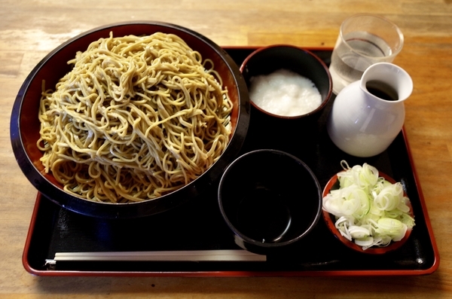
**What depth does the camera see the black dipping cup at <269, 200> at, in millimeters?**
535mm

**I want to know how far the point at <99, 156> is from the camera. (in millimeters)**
482mm

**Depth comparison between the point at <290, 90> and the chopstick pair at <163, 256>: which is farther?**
The point at <290, 90>

